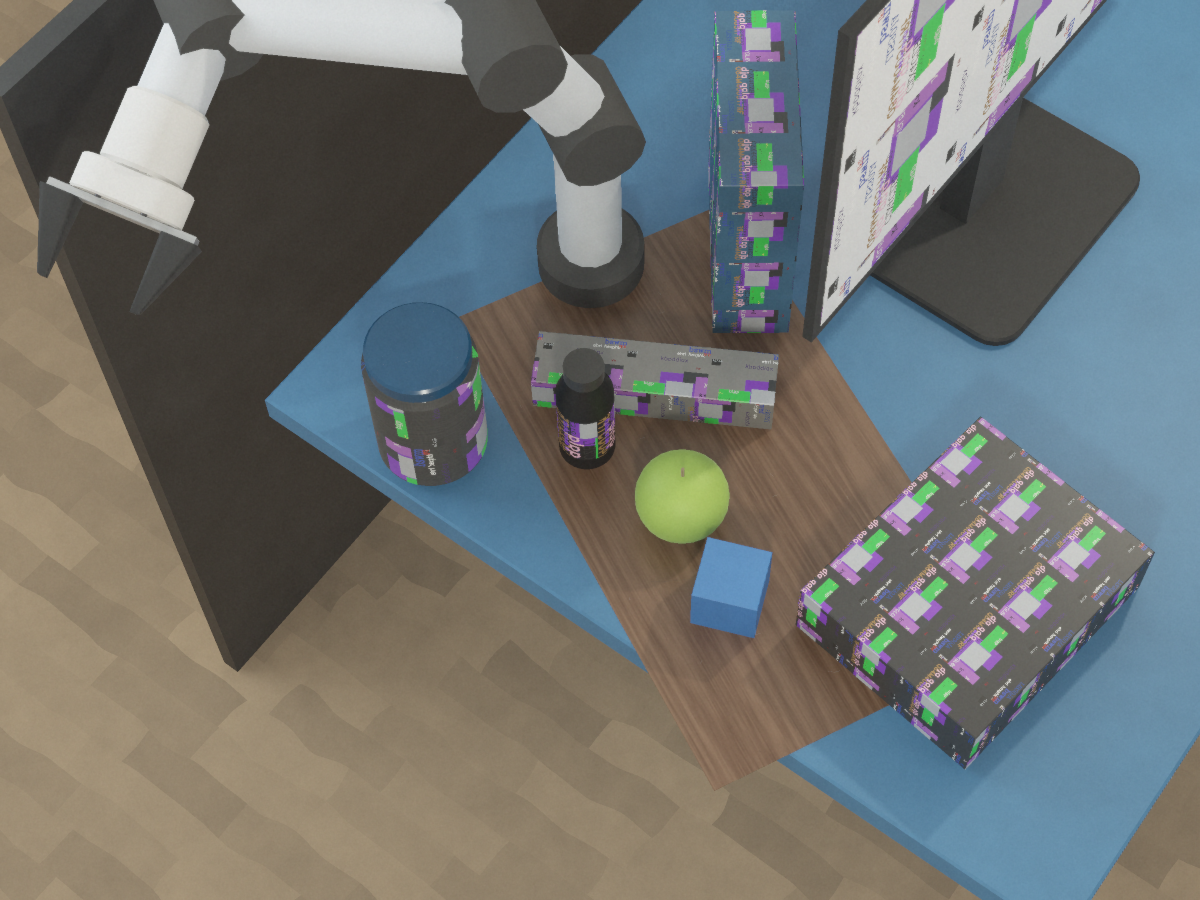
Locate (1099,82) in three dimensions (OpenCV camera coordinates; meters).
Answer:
(0.420, -0.309, 1.840)

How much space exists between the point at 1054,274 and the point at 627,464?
377mm

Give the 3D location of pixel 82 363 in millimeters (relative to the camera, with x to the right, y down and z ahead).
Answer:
(-623, -104, 2636)

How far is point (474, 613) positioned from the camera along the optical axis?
2.465 m

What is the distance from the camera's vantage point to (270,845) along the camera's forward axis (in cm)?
233.8

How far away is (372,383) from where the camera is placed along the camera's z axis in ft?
5.143

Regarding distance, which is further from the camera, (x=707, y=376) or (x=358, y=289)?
(x=358, y=289)

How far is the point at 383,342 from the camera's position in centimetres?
156.5

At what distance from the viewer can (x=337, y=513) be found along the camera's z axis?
7.971 feet

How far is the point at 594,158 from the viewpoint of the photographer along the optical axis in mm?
1575

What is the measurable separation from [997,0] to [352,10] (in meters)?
0.433

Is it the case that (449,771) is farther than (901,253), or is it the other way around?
(449,771)

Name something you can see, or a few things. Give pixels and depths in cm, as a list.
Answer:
- monitor (918, 136): 147.9 cm

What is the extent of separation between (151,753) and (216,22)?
1109 mm

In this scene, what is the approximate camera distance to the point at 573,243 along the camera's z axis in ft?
5.557

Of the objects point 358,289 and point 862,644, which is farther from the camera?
point 358,289

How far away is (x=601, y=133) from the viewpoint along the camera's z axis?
1.553 metres

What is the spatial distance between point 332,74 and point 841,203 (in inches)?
25.42
